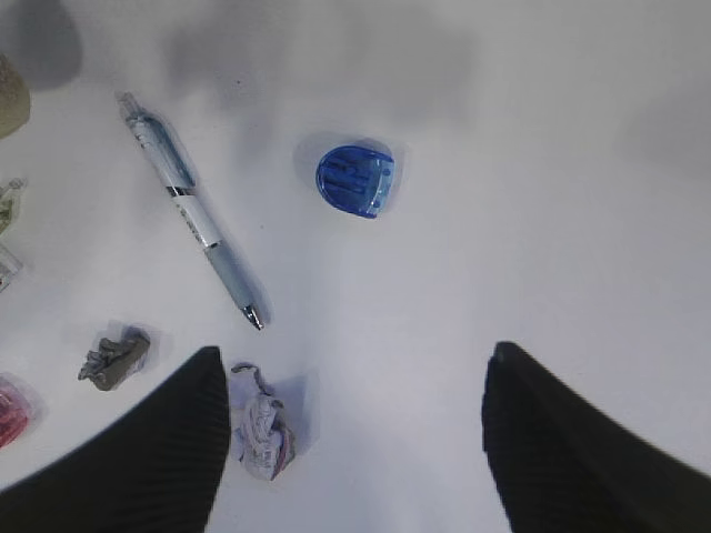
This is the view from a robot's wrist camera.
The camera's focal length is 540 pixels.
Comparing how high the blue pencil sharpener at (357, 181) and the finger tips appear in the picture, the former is higher.
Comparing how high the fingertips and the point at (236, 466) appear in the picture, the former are higher.
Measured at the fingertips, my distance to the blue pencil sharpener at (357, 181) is 18.6 cm.
